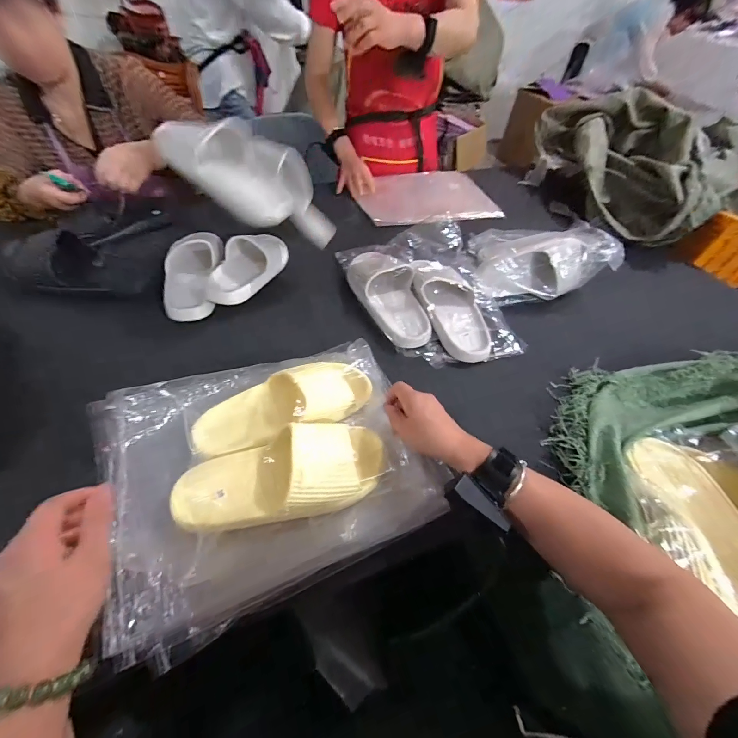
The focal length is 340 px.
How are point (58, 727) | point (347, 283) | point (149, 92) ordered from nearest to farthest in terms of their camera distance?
point (58, 727) → point (347, 283) → point (149, 92)

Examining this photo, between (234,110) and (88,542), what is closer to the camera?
(88,542)

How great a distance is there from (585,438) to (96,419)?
671 millimetres

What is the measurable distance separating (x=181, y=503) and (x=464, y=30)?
1120 millimetres

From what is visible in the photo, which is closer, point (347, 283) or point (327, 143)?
point (347, 283)

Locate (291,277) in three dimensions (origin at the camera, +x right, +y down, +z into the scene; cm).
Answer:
(-16.6, -19.5, 72.6)

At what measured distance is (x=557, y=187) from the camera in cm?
103.0

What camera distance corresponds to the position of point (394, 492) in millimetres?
432

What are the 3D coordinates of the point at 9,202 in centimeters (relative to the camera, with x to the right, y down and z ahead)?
(-78.7, -36.4, 74.6)

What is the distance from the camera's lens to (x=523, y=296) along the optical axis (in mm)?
708

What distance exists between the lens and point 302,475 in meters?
0.400

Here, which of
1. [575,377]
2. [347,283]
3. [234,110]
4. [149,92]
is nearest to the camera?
[575,377]

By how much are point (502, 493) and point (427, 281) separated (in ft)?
1.332

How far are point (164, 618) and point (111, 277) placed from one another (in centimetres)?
58.1

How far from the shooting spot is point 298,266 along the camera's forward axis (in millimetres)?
748

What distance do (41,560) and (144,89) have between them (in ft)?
3.336

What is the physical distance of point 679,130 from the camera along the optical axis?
953 mm

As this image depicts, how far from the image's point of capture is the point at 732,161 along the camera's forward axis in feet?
3.314

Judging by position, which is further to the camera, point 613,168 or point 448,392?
point 613,168

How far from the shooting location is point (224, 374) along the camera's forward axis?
0.512 meters

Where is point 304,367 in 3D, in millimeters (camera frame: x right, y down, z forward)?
(-94, -2, 500)

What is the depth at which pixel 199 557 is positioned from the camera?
1.214ft

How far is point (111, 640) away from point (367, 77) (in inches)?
45.97
